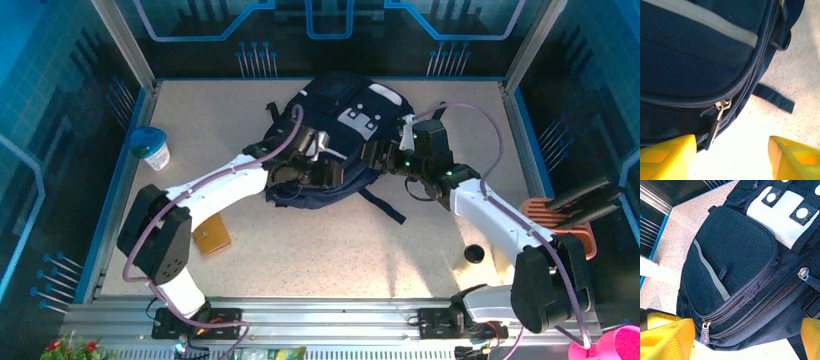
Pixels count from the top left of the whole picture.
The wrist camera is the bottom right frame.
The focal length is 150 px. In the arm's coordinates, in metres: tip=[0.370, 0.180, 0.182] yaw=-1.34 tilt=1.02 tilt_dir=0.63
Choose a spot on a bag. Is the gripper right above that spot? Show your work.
Bag: at (737, 255)
Spot straight below the gripper: (798, 332)
Error right in the image: about -0.058 m
Error up in the image: about 0.106 m
Image right, in the arm's axes = (cos(yaw), sin(yaw)) = (cos(-1.34), sin(-1.34)) = (0.229, -0.973)
Image up, in the arm's axes = (-sin(yaw), cos(yaw)) = (0.973, 0.229)
Move = error right * image right + error up * image up = -0.058 * (0.229, -0.973) + 0.106 * (0.973, 0.229) = (0.090, 0.081) m
New position = tip + move = (0.370, 0.180) + (0.090, 0.081) = (0.460, 0.261) m
Length of the move = sqrt(0.090^2 + 0.081^2) = 0.121 m
Lined up (within 0.02 m)? 0.121 >= 0.02, so no
